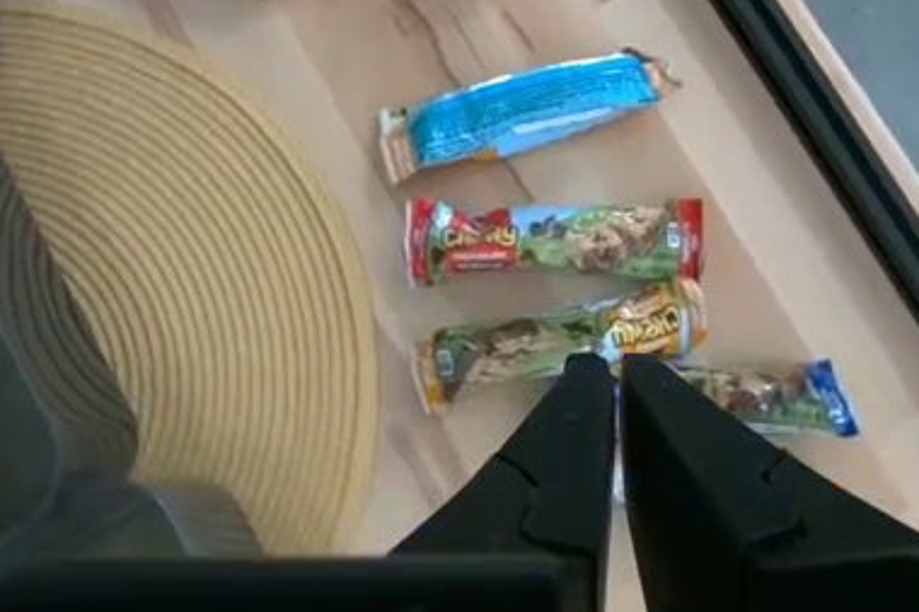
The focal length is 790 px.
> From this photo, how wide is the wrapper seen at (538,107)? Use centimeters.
3.4
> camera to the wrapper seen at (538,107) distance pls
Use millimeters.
350
